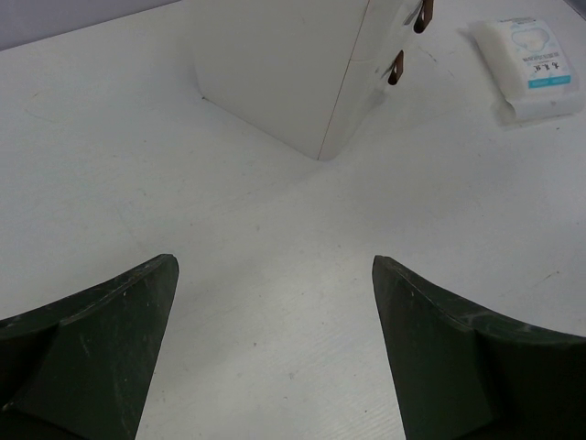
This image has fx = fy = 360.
Measured from the camera, the box at column 275, row 64 is 321 millimetres away.
The actual distance between point column 270, row 118 and the box at column 275, row 64 is close to 79 millimetres.
The distance between the lens and point column 270, row 118 is 395 millimetres.
The camera depth at point column 82, row 77 is 437 millimetres.
Seen from the camera, of point column 342, row 164 and point column 232, row 407 the further one is point column 342, row 164.
